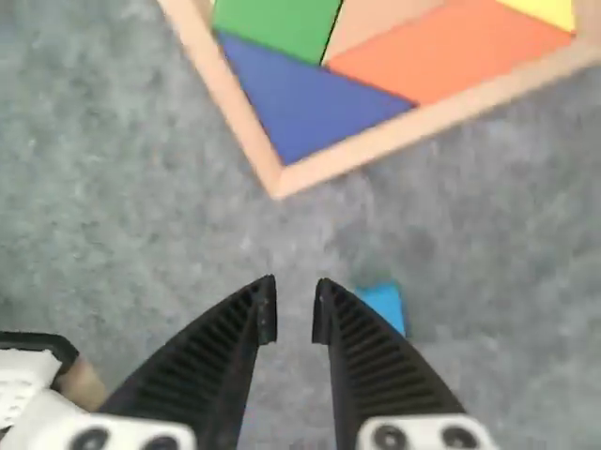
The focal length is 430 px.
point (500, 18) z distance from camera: 0.127 m
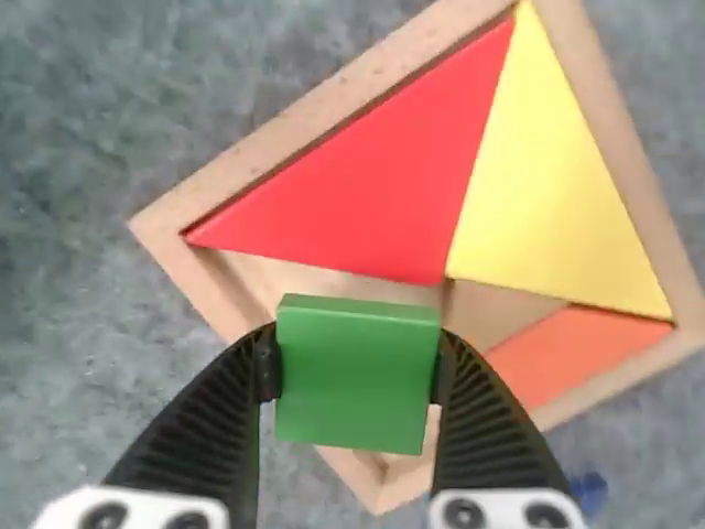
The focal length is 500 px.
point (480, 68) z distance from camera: 0.117 m
